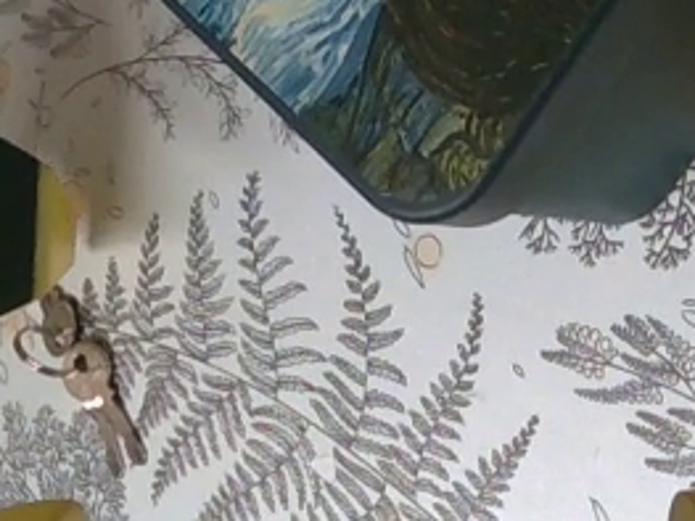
Input: Give me the range from the camera to the key at (x=85, y=379).
Output: 30.1 centimetres
Input: What's farther from the viewpoint: the surface at (x=664, y=6) or the surface at (x=141, y=498)?
Output: the surface at (x=141, y=498)
Input: Depth estimate for the surface at (x=492, y=6), please.
Output: 13.9 centimetres
Input: How far away does the surface at (x=606, y=1) sit from the point where this was shot?
Output: 13.0 centimetres
Input: What's the straight distance from the surface at (x=664, y=6) over to the surface at (x=617, y=64)?
Output: 1.0 centimetres
